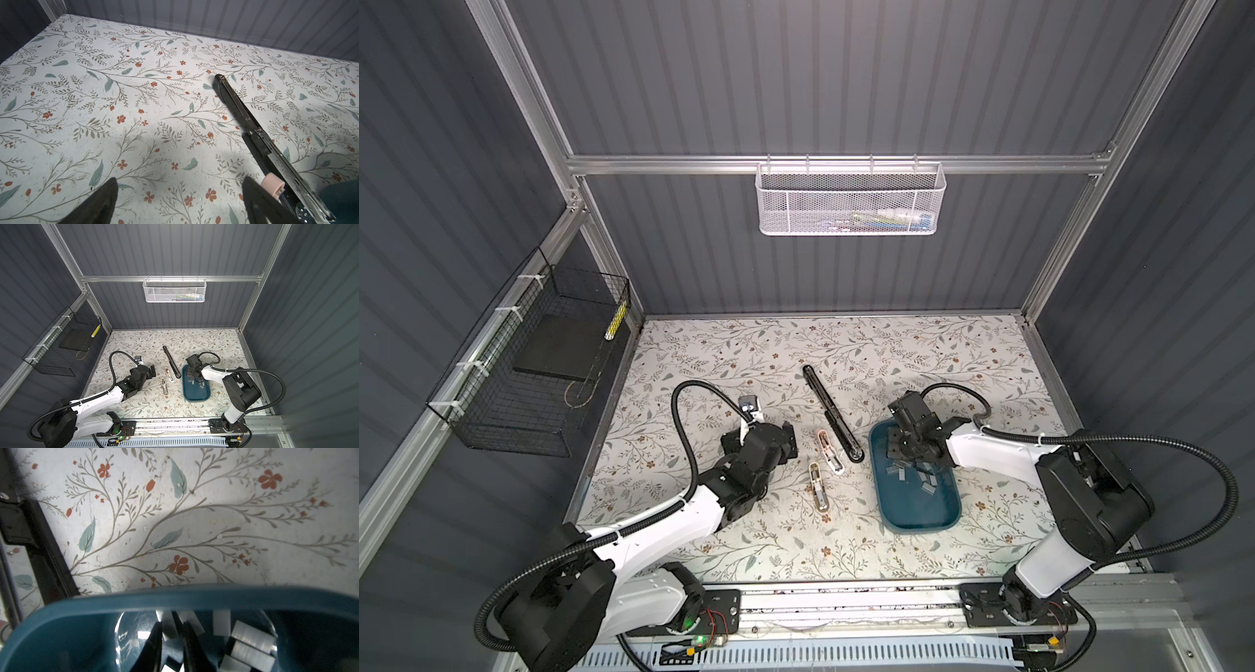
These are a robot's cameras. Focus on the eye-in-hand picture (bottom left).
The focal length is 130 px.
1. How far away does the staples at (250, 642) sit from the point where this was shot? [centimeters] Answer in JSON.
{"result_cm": 9}
